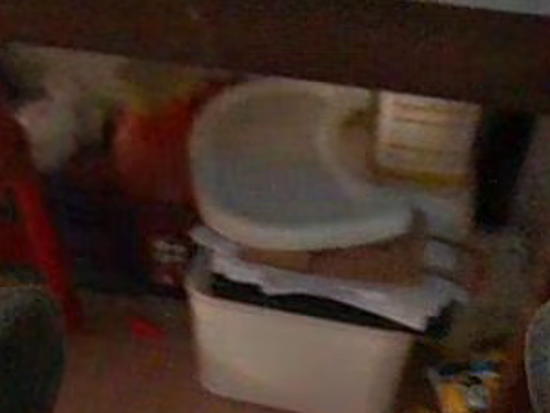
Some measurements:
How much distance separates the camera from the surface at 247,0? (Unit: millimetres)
538
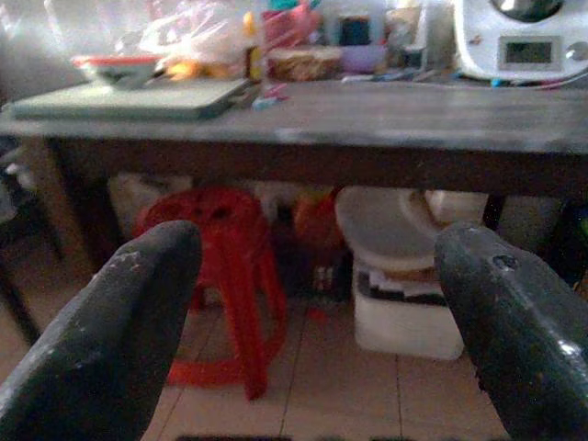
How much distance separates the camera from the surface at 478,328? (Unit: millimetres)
78
